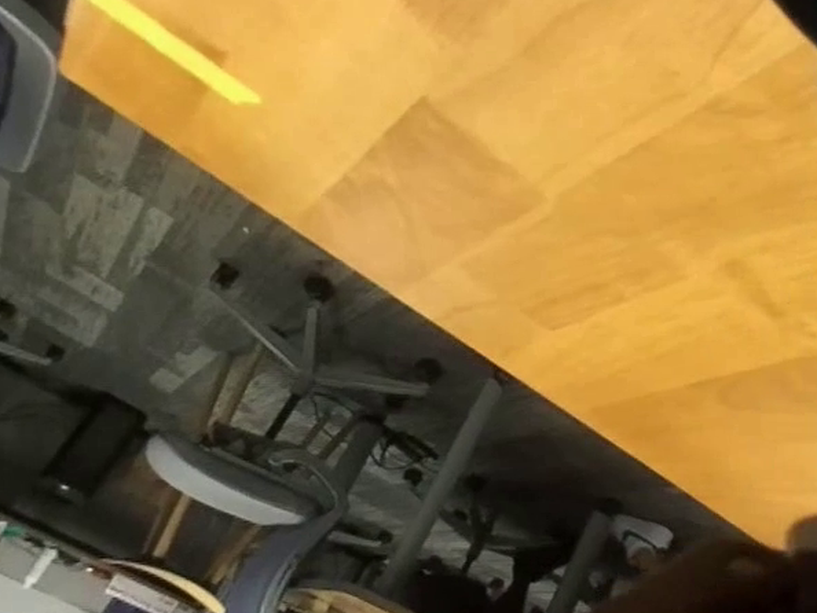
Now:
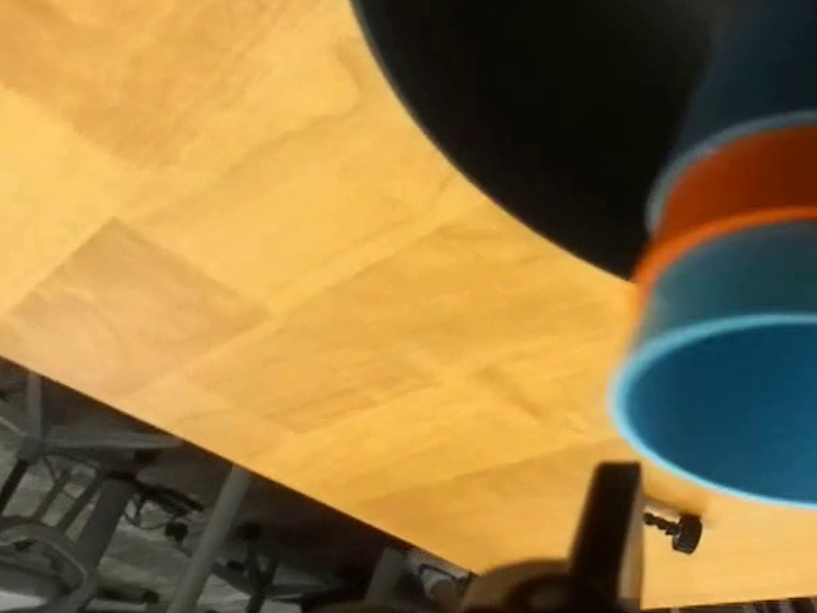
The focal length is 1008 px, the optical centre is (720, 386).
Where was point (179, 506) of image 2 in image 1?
[417, 452]
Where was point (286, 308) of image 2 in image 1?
[558, 192]
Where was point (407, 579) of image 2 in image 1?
[612, 544]
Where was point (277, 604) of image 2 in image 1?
[492, 554]
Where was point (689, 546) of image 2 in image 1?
out of view
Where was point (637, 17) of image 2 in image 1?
out of view
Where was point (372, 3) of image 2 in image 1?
out of view
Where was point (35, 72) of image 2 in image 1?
out of view
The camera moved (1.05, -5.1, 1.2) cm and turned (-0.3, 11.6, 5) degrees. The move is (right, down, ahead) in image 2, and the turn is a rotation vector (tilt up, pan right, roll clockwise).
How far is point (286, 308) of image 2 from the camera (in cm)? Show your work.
In image 1: (558, 192)
Lens distortion: small
Without the rotation = (558, 192) rotated by (0.3, -11.6, -5) degrees = (320, 200)
Shift in y = 200 - 308 = -108 px
Pixels from centre = 200 - 386 = -186 px
Depth = (focal length · move down - pixels from centre · move ahead) / shift = (1008 · (-5.1) - (-186) · 1.2) / (-108) = (-5140.8 - (-223.2)) / (-108) = -4917.6 / (-108) = 45.5 cm
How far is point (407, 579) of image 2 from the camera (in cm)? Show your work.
In image 1: (612, 544)
Lens distortion: small
Without the rotation = (612, 544) rotated by (0.3, -11.6, -5) degrees = (413, 563)
Shift in y = 563 - 579 = -16 px
Pixels from centre = 563 - 386 = 177 px
Depth = (focal length · move down - pixels from centre · move ahead) / shift = (1008 · (-5.1) - 177 · 1.2) / (-16) = (-5140.8 - 212.4) / (-16) = -5353.2 / (-16) = 334.6 cm
